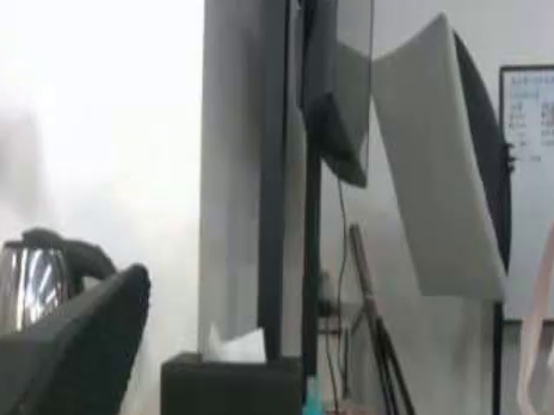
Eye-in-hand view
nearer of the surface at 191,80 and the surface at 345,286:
the surface at 191,80
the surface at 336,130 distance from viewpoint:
1015 millimeters
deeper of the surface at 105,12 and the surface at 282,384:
the surface at 105,12
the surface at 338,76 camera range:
934 millimeters
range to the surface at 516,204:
2702 millimeters
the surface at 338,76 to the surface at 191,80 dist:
243 millimeters
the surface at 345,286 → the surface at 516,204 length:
971 millimeters
